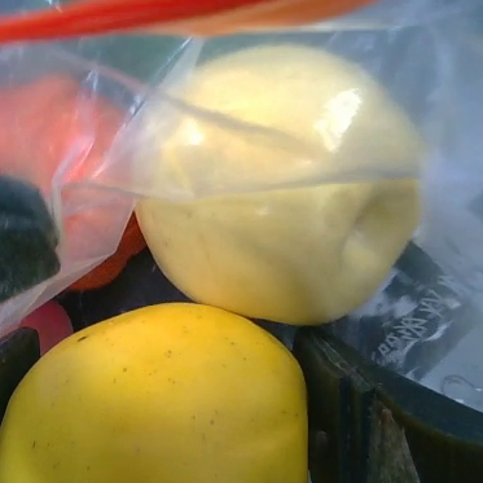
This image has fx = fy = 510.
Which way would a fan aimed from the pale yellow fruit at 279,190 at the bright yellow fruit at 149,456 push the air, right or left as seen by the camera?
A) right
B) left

B) left

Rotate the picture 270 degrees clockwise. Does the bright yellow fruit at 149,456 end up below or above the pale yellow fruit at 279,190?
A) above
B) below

B) below

